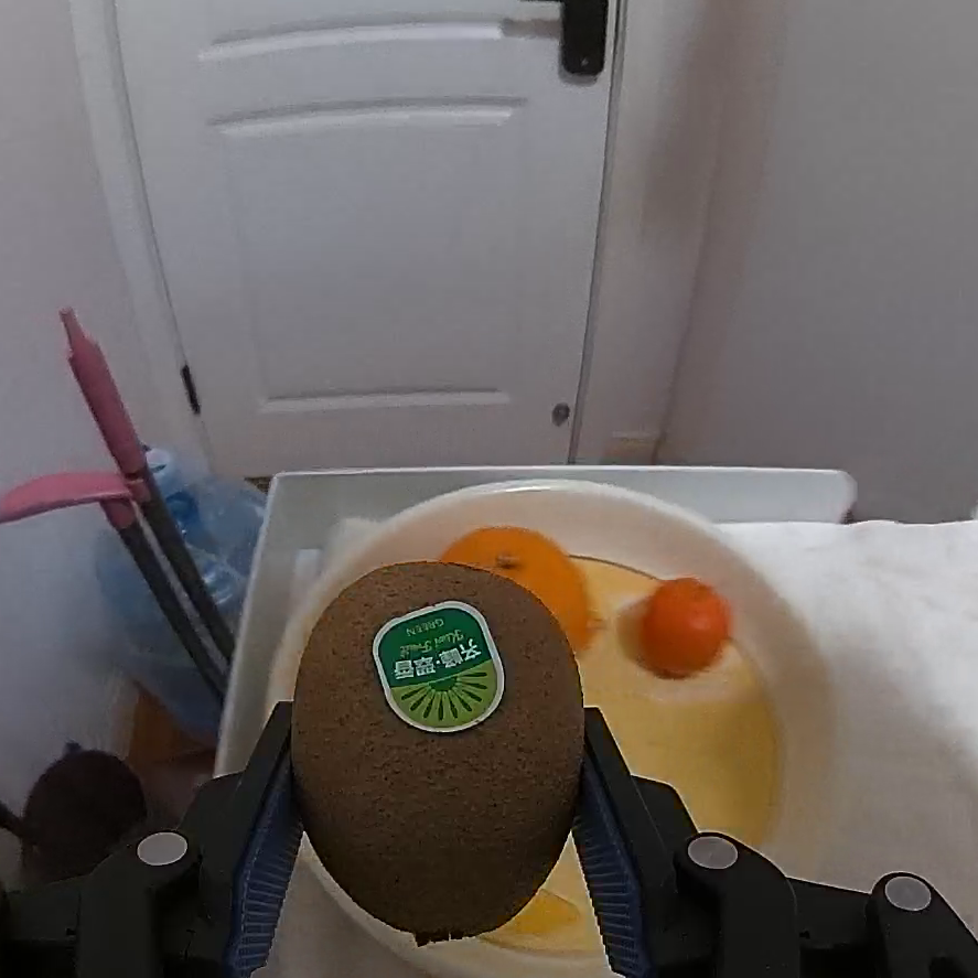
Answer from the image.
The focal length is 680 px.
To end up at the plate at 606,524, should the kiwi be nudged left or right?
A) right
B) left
A) right
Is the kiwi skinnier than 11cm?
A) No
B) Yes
B) Yes
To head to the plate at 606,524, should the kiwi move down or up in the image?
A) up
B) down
A) up
